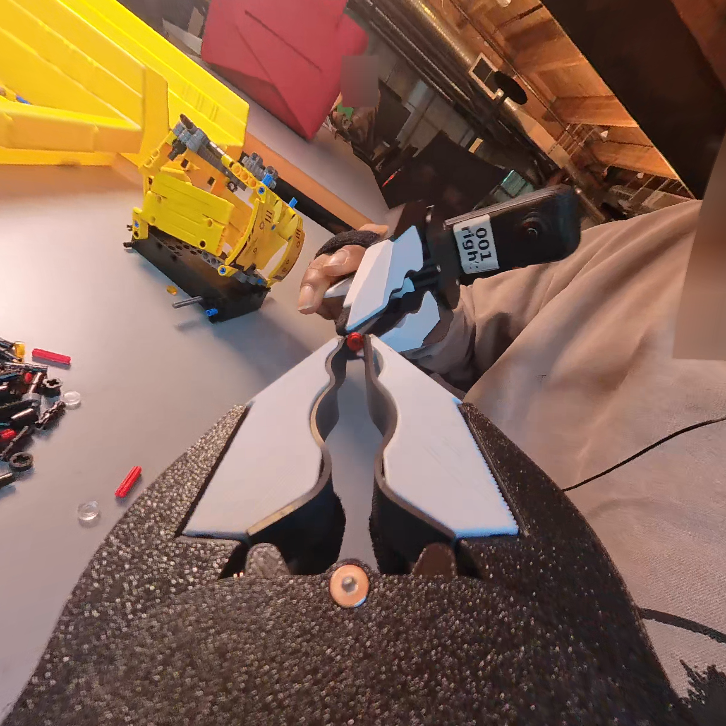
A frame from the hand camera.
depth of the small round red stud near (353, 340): 144 mm
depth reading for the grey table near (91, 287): 234 mm
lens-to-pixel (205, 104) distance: 521 mm
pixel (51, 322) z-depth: 198 mm
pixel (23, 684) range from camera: 102 mm
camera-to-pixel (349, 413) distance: 304 mm
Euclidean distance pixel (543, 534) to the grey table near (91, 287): 296 mm
